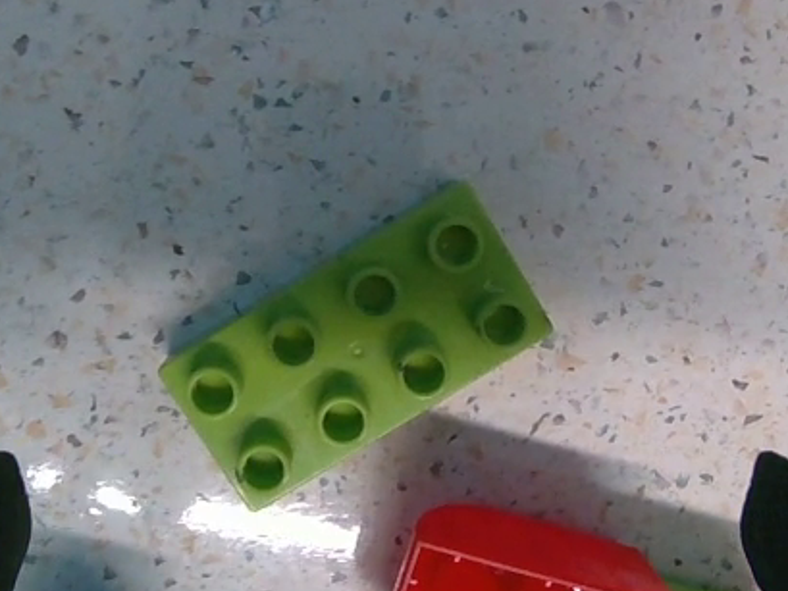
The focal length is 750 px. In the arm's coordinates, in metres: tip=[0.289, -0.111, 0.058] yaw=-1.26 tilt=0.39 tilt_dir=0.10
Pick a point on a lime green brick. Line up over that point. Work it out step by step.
Lime green brick: at (357, 339)
Going straight down, the gripper lands at: (368, 398)
Error right in the picture ≈ -0.001 m
Error up in the picture ≈ 0.010 m
Picture right, in the arm's axes = (cos(yaw), sin(yaw)) = (cos(-1.26), sin(-1.26)) = (0.306, -0.952)
Picture up, in the arm's axes = (-sin(yaw), cos(yaw)) = (0.952, 0.306)
Move = error right × picture right + error up × picture up = -0.001 × (0.306, -0.952) + 0.010 × (0.952, 0.306) = (0.009, 0.004) m
Target = tip + move = (0.289, -0.111) + (0.009, 0.004) = (0.298, -0.107) m
Length of the move = √(0.009² + 0.004²) = 0.010 m
Lined up before the move (within 0.02 m)? 0.010 < 0.02, so yes
